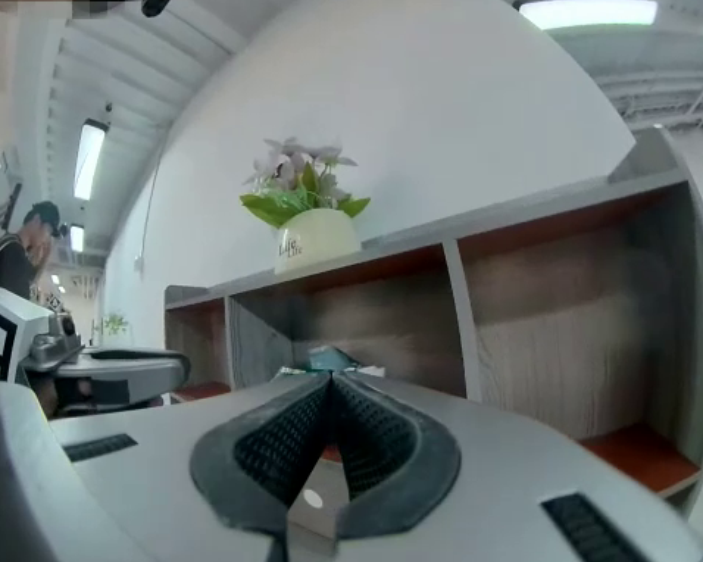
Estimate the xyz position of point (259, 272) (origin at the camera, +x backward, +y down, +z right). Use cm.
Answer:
(-46.8, -1.6, -20.3)

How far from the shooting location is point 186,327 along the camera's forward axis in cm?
48.2

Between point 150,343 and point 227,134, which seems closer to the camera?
point 227,134

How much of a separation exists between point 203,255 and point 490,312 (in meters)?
0.74

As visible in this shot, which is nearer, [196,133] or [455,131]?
[455,131]

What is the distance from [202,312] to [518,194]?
27.28 inches

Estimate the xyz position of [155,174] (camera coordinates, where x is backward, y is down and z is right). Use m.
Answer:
(-1.210, -0.784, -1.479)

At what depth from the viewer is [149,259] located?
3.175 ft

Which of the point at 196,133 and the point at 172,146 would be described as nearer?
the point at 196,133

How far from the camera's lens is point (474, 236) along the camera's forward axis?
0.561ft

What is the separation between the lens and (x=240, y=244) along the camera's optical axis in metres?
0.52

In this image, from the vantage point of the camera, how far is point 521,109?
0.24m

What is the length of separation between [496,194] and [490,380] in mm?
245

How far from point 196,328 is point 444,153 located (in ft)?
2.20

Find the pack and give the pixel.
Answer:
(328, 359)

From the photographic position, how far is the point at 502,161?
25.7 cm

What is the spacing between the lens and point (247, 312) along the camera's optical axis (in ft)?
1.10

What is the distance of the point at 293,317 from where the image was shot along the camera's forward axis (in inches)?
16.41
